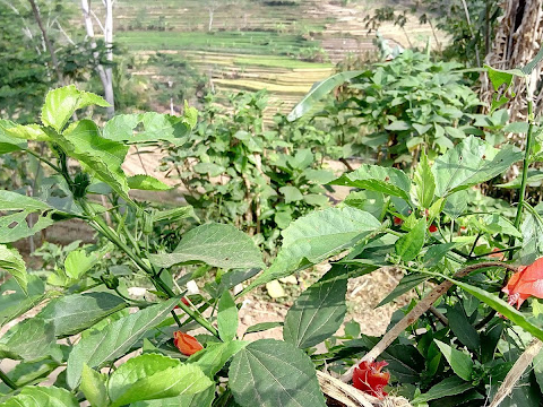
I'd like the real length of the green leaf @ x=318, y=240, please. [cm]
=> 13.8 cm
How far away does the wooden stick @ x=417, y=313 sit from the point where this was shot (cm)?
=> 73.9 cm
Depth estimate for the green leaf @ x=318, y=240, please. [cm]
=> 69.9 cm
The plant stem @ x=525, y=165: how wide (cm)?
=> 0.7 cm
